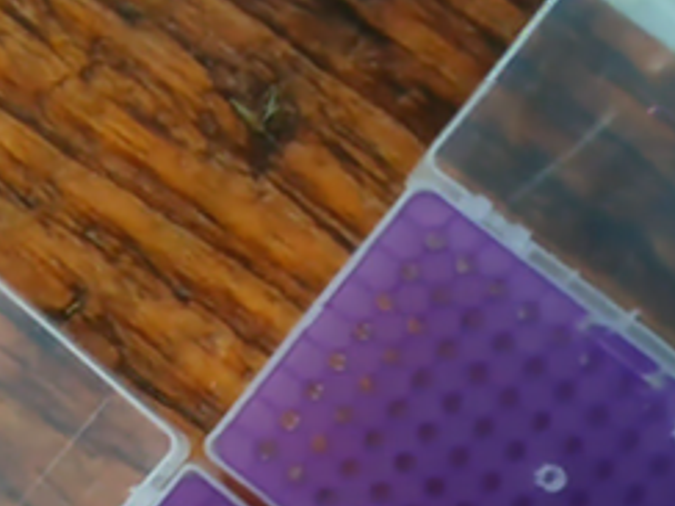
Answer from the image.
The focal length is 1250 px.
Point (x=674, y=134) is 0 inches above the table.
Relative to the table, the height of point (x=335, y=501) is 2 inches.
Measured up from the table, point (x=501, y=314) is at 2 inches.
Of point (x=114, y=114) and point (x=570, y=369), point (x=114, y=114) is lower.
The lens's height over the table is 13 inches.
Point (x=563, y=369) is 2 inches above the table.
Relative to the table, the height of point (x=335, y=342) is 2 inches.
